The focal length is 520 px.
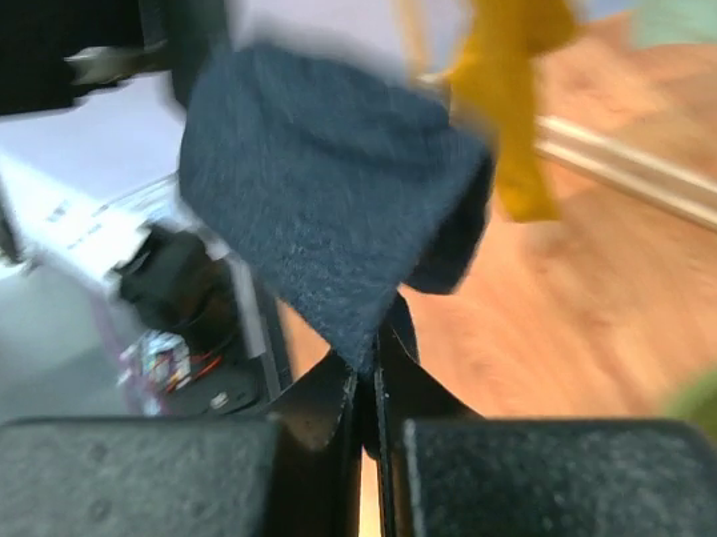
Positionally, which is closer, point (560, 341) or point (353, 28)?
point (560, 341)

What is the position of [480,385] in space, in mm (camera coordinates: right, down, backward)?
(106, 102, -446)

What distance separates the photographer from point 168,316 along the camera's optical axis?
449mm

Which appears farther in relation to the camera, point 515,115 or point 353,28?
point 353,28

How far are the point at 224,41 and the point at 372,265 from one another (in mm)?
84

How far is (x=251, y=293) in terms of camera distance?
584mm

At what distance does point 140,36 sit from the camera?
0.18m

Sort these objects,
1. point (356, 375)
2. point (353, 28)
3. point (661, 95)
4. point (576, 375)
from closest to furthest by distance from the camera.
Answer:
point (356, 375) → point (576, 375) → point (661, 95) → point (353, 28)

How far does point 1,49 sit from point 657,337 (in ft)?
1.52

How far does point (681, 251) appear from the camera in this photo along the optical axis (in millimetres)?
460

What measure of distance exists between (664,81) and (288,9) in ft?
1.51

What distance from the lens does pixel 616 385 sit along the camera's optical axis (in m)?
0.41

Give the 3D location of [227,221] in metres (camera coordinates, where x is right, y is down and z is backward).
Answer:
(-0.030, -0.011, -0.119)

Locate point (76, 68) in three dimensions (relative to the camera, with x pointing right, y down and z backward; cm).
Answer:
(-9.2, -6.6, -16.9)

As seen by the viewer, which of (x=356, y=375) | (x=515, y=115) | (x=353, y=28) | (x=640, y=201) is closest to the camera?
(x=356, y=375)

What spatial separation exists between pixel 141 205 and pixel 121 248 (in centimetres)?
32.9

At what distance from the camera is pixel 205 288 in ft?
1.57

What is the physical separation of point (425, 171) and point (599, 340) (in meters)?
0.39

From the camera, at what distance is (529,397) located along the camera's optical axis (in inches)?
16.80

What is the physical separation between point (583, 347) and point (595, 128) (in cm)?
28.0

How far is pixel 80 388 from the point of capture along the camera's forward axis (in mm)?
579

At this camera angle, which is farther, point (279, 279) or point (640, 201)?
point (640, 201)

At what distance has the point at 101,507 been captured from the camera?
3.1 centimetres
